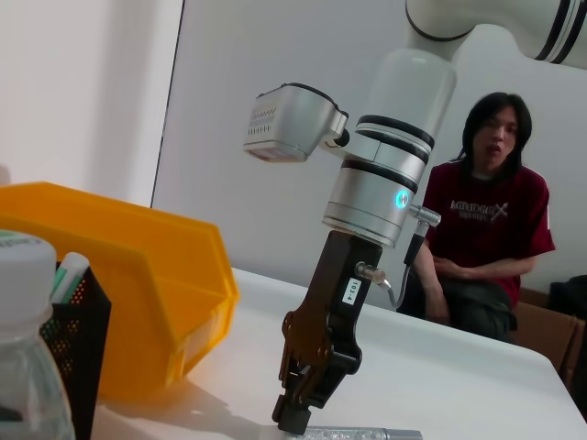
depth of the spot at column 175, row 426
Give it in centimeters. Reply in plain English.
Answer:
From the lens, the spot at column 175, row 426 is about 40.1 cm away.
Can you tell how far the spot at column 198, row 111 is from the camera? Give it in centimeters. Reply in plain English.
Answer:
Seen from the camera, the spot at column 198, row 111 lies at a depth of 84.8 cm.
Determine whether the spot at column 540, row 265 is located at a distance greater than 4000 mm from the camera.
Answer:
no
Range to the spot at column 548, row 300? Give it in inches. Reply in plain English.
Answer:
The spot at column 548, row 300 appears at a camera distance of 106.1 in.
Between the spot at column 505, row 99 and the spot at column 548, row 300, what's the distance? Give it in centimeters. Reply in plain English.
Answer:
The vector from the spot at column 505, row 99 to the spot at column 548, row 300 has a length of 123.2 cm.
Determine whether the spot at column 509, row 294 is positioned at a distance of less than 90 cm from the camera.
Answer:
no
